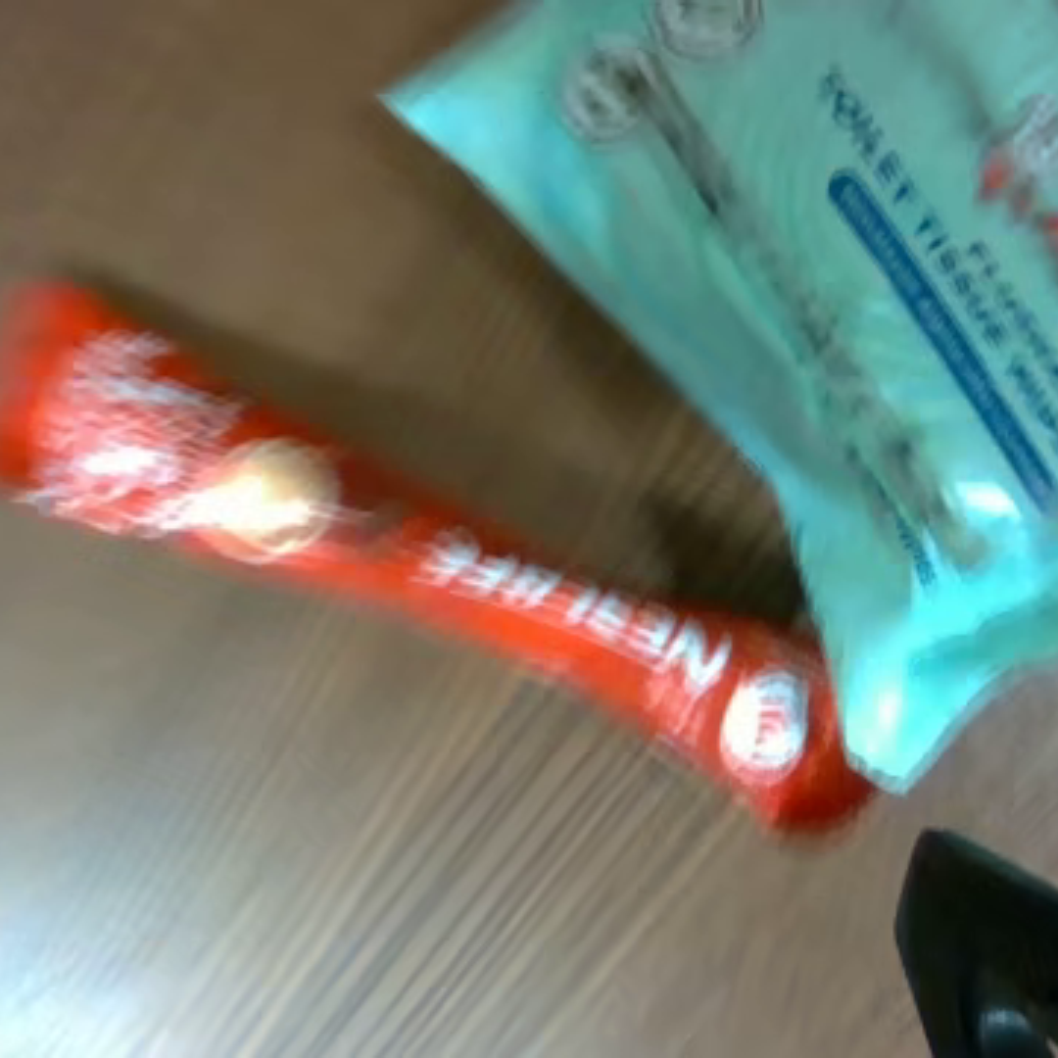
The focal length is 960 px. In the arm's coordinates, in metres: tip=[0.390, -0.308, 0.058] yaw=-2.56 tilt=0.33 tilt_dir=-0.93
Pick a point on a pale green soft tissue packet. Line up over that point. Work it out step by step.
Pale green soft tissue packet: at (792, 171)
Going straight down, the gripper lands at: (449, 697)
Error right in the picture ≈ 0.045 m
Error up in the picture ≈ 0.078 m
Picture right, in the arm's axes = (cos(yaw), sin(yaw)) = (cos(-2.56), sin(-2.56)) = (-0.836, -0.549)
Picture up, in the arm's axes = (-sin(yaw), cos(yaw)) = (0.549, -0.836)
Move = error right · picture right + error up · picture up = 0.045 · (-0.836, -0.549) + 0.078 · (0.549, -0.836) = (0.005, -0.090) m
Goal = tip + move = (0.390, -0.308) + (0.005, -0.090) = (0.395, -0.398) m
Length of the move = √(0.005² + (-0.090)²) = 0.090 m
Already lined up (within 0.02 m)? 0.090 ≥ 0.02, so no
